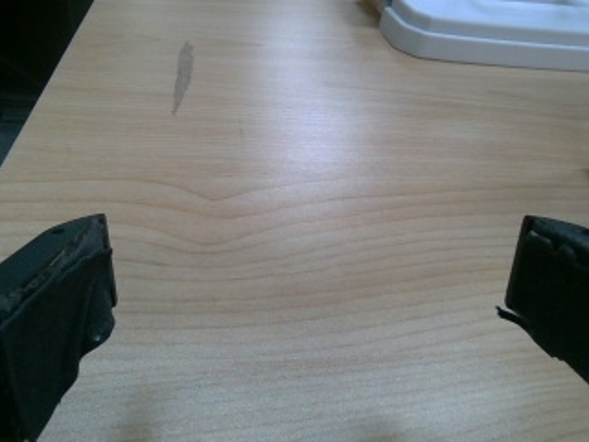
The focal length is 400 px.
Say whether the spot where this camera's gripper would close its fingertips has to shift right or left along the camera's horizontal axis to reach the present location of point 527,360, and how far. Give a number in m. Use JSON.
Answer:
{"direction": "right", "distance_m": 0.087}

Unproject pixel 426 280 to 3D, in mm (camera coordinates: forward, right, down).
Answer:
(178, 57, 26)

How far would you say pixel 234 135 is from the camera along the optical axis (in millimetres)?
234

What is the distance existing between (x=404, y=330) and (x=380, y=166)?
0.11 metres

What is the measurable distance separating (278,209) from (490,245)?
0.10 meters

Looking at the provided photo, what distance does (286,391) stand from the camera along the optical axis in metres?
0.13

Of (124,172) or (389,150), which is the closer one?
(124,172)

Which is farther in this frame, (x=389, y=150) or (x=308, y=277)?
(x=389, y=150)

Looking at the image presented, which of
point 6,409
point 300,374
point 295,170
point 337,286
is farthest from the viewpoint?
point 295,170

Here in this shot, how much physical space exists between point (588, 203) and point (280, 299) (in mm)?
196

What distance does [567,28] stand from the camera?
366 mm

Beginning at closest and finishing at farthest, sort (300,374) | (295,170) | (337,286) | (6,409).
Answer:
(6,409) < (300,374) < (337,286) < (295,170)

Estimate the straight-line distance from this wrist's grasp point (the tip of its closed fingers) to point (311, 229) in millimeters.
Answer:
76

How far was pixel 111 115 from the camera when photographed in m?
0.23

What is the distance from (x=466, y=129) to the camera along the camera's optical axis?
0.917 ft

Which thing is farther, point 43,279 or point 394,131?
point 394,131

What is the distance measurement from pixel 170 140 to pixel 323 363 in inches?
5.80

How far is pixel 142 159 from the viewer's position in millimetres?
207

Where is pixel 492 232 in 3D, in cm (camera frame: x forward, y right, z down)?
(20.7, 9.9, 0.6)

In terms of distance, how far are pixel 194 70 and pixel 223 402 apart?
0.764 ft

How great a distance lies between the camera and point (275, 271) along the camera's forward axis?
0.17m

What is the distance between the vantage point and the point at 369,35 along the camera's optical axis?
0.38 meters

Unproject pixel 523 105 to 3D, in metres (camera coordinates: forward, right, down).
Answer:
(0.322, 0.178, -0.090)

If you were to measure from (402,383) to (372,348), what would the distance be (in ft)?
0.05

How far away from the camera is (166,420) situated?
0.397 feet

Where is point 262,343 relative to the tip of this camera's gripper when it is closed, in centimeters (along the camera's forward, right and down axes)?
(3.0, -1.4, 3.7)

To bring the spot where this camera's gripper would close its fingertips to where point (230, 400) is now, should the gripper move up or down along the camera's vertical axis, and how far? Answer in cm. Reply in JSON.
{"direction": "down", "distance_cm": 5.1}
